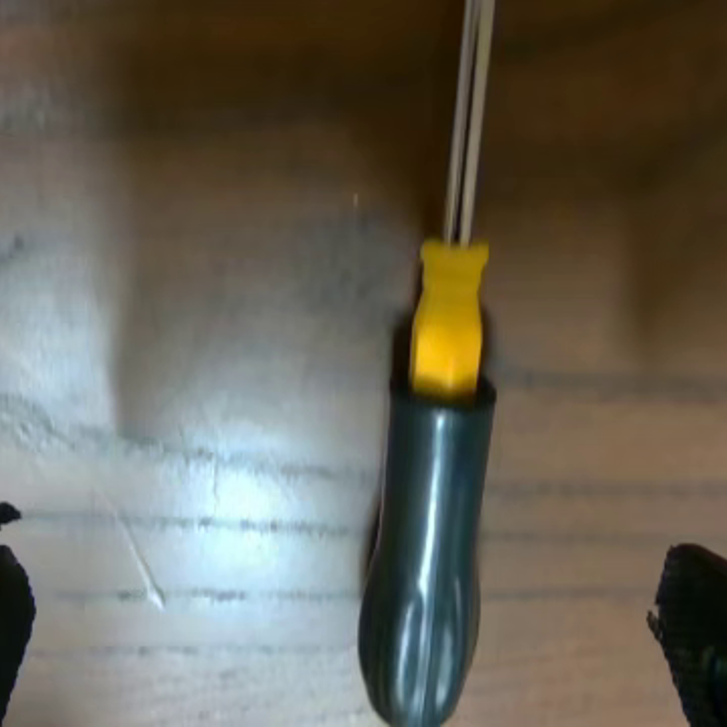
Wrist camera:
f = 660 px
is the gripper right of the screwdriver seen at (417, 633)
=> No.
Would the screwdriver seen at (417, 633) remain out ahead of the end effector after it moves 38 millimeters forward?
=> No.
